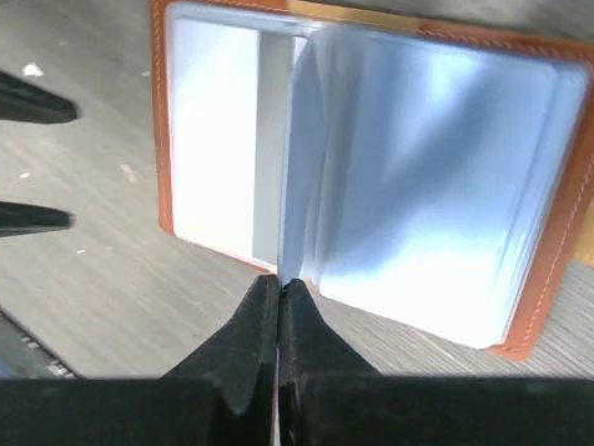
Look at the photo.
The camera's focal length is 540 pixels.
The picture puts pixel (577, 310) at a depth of 17.9 cm.
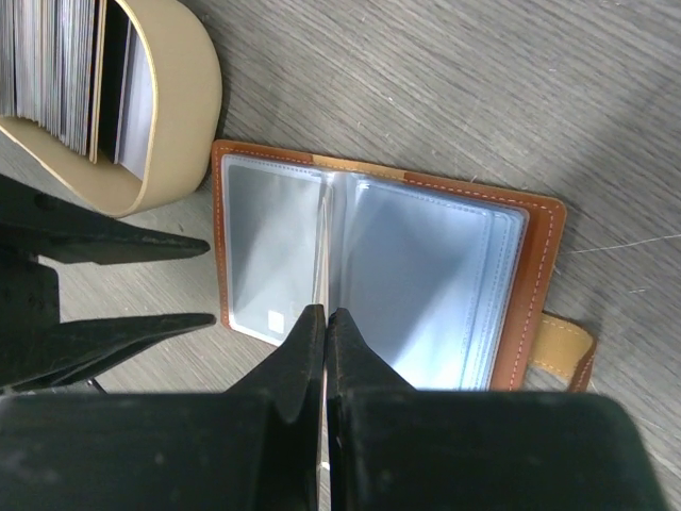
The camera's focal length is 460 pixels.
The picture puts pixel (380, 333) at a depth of 19.4 cm.
